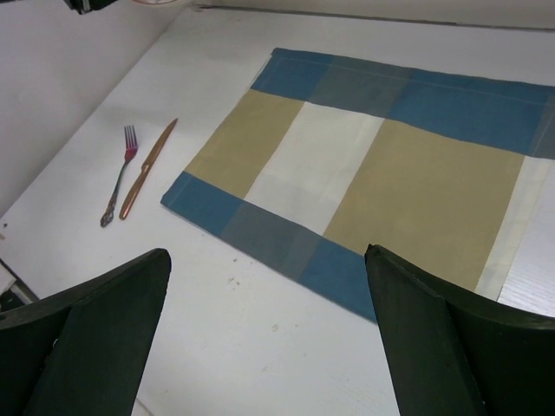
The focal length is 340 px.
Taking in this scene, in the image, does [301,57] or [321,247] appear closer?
[321,247]

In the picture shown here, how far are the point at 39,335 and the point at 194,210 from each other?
1.516ft

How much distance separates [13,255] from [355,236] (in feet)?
2.015

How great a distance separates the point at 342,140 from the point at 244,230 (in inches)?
7.42

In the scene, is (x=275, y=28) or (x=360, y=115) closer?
(x=360, y=115)

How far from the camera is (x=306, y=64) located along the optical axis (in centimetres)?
60.0

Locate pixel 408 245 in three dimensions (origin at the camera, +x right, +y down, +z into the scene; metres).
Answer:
(0.150, 0.041, 0.394)

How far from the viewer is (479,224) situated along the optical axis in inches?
14.98

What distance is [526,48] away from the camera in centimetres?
47.5

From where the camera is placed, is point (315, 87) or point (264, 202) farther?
point (315, 87)

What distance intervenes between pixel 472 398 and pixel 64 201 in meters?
0.727

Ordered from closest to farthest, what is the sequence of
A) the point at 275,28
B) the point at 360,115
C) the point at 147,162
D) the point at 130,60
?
the point at 360,115, the point at 147,162, the point at 275,28, the point at 130,60

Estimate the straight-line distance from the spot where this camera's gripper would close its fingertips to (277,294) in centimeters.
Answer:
28.5

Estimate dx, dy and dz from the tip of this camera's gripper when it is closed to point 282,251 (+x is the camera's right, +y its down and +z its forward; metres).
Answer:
(0.009, 0.034, 0.294)

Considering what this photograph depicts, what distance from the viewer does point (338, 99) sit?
0.536 meters

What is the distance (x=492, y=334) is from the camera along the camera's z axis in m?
0.061

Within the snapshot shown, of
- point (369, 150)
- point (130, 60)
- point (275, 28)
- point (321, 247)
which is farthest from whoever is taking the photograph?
point (130, 60)

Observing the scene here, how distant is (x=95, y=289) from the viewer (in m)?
0.095

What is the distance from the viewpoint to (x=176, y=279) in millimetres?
479

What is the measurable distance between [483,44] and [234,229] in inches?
17.94

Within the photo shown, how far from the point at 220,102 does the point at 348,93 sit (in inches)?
9.22

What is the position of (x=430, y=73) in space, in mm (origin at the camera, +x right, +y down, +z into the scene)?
(225, -204, 505)

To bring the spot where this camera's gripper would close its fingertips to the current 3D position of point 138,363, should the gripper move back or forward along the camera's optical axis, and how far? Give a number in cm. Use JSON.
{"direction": "back", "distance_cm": 3.3}

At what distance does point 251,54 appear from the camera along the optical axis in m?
0.668

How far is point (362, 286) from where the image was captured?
15.36 inches

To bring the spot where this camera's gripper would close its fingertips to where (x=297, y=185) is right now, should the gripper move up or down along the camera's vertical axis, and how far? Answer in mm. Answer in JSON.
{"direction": "up", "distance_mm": 55}

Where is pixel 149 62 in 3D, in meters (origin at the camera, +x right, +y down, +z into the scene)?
(-0.297, -0.339, 0.781)
